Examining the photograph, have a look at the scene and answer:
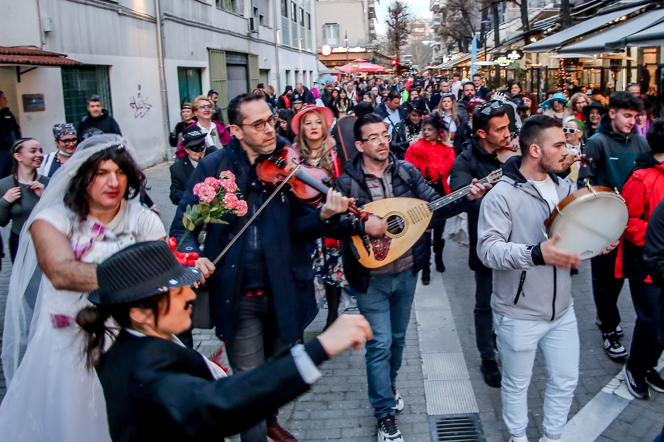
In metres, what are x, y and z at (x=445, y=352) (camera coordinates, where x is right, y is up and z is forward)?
(1.00, -1.14, 4.99)

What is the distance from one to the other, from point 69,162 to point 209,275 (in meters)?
0.93

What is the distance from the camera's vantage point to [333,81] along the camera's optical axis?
29.8m

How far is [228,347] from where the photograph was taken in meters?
3.46

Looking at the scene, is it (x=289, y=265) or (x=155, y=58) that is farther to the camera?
(x=155, y=58)

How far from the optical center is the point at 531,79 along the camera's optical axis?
23.9m

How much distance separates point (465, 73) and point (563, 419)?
43.5m

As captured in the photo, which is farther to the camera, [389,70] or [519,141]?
[389,70]

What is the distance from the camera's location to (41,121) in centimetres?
1130

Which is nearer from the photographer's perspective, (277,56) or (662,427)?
(662,427)

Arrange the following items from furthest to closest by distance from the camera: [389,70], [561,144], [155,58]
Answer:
1. [389,70]
2. [155,58]
3. [561,144]

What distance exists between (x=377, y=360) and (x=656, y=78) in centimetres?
1047

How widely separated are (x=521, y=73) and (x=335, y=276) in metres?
21.4

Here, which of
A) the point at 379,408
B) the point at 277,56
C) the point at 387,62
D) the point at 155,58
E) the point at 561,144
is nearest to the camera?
the point at 561,144

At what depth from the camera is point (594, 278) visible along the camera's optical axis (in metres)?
4.65

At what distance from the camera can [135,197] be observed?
3.39 metres

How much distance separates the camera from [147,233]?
3297 millimetres

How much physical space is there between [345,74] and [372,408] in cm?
3688

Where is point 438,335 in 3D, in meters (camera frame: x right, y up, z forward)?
(1.00, -1.06, 5.33)

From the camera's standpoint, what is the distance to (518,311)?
322 cm

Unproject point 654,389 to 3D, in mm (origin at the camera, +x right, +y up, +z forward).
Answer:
(2400, -1260, 4111)

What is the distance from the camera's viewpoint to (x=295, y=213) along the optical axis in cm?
352

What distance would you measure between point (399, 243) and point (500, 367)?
1.79m
